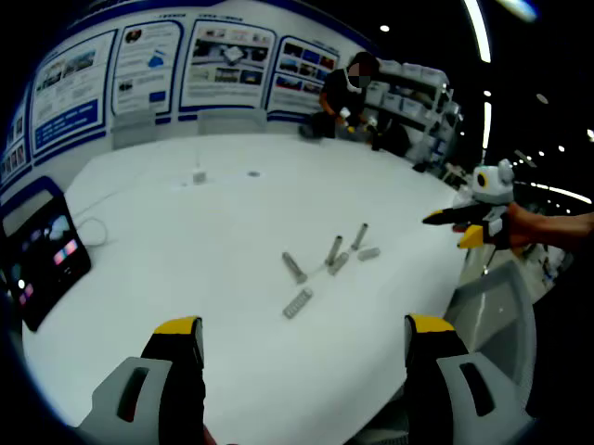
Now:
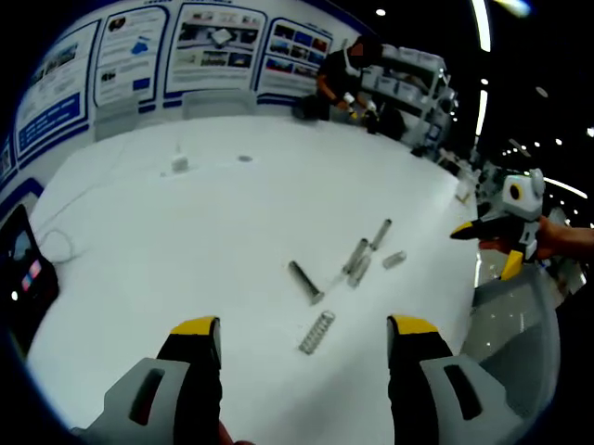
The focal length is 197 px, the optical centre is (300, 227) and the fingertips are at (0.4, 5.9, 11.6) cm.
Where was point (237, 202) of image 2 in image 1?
[246, 208]
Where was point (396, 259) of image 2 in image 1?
[371, 253]
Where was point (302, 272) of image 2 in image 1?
[292, 260]
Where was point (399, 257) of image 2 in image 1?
[374, 252]
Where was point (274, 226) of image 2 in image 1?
[274, 227]
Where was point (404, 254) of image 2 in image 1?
[378, 250]
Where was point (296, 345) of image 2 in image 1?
[280, 312]
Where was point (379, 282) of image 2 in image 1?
[355, 272]
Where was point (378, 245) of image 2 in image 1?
[359, 245]
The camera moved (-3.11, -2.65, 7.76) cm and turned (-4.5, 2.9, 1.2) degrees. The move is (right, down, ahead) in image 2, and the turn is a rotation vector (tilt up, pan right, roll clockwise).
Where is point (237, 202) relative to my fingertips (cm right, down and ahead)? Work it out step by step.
In image 1: (246, 208)
Lens distortion: small
Corrected for the turn = (246, 208) rotated by (4.5, -2.9, -1.2) degrees = (234, 193)
Disparity in y = 193 − 202 = -9 px, too small to triangulate
Depth ≈ 32.4 cm
Right of the camera ≈ -10.9 cm
Down from the camera ≈ -4.2 cm
From the fingertips = (right, down, depth) − fingertips = (-10.9, -4.2, 32.4) − (0.4, 5.9, 11.6) = (-11.3, -10.1, 20.8) cm
Between the fingers? no
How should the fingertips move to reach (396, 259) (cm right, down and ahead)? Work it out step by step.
In image 1: (371, 253)
Lens distortion: too large to triangulate
Depth ≈ 28.9 cm
Right of the camera ≈ 15.5 cm
Down from the camera ≈ 5.1 cm
From the fingertips = (right, down, depth) − fingertips = (15.5, 5.1, 28.9) − (0.4, 5.9, 11.6) = (15.1, -0.8, 17.3) cm
Between the fingers? no
